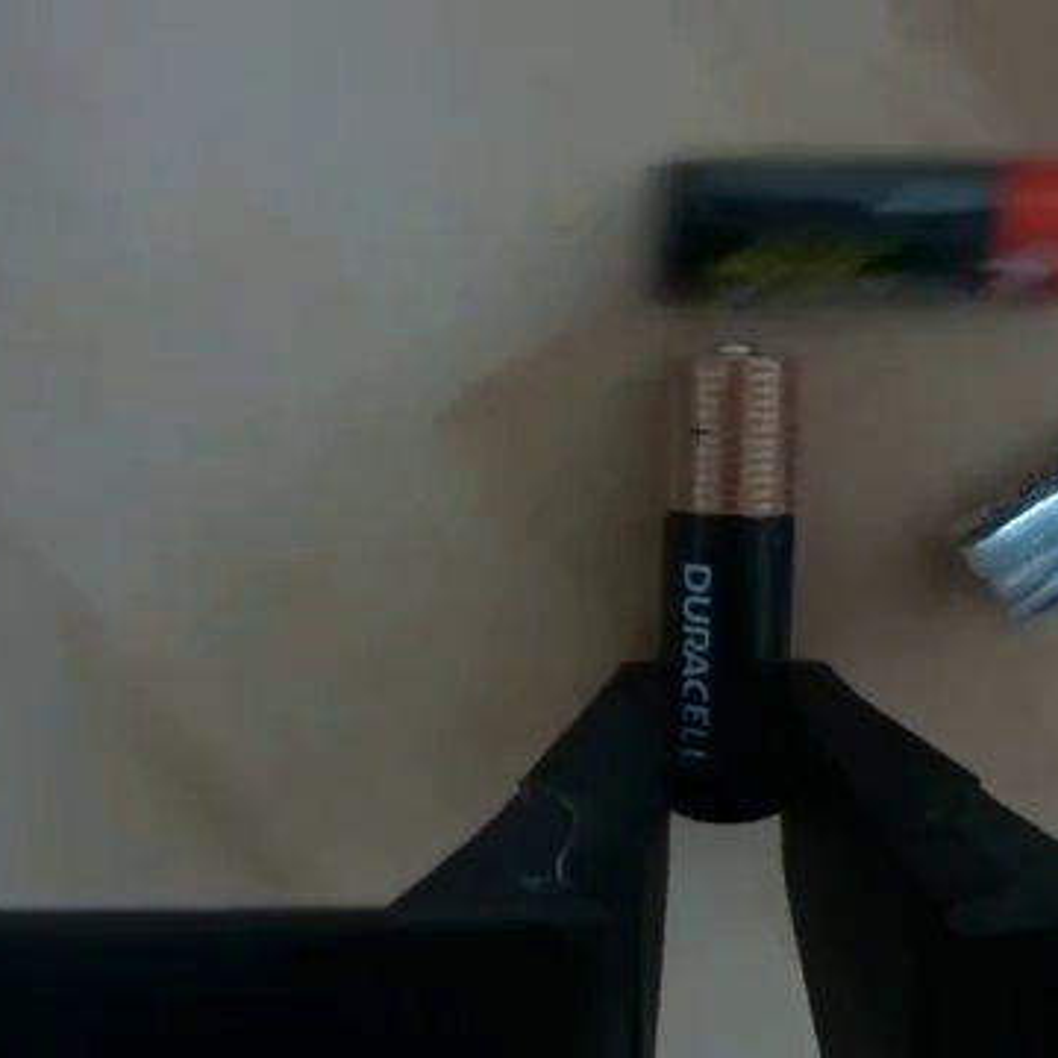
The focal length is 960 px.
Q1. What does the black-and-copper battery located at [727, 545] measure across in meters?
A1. 0.013 m

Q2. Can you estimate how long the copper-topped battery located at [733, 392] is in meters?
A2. 0.017 m

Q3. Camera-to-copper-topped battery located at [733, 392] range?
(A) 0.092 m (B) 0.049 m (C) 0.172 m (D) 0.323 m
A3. (A) 0.092 m

